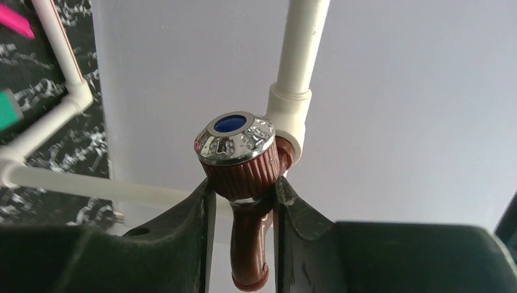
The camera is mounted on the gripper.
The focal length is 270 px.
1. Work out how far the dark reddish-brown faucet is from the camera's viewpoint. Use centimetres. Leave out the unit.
11.4
